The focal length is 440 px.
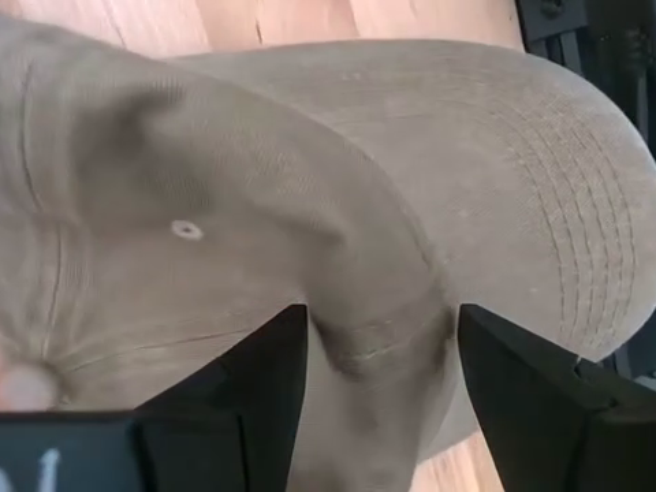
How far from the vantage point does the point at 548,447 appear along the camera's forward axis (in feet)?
0.22

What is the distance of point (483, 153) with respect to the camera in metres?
0.15

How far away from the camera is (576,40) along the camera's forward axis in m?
0.15

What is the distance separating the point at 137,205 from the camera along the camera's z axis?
0.12m

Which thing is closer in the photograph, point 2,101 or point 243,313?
point 2,101

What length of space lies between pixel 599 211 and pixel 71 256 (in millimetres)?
171

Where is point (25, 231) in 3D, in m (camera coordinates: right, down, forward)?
(-0.085, -0.004, 0.126)

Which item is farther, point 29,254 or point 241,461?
point 29,254

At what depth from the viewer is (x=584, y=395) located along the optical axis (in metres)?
0.06

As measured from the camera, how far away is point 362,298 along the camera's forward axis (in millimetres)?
125

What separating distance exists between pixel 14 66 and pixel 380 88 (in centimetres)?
10.1

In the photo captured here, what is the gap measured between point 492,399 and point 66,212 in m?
0.12

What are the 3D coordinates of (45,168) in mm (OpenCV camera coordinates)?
(-72, -20, 115)

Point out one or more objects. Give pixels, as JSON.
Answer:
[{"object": "tan hat", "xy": [356, 179]}]

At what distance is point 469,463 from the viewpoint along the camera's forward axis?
0.649 ft

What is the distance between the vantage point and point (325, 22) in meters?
0.16

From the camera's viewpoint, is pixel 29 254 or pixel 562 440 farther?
pixel 29 254
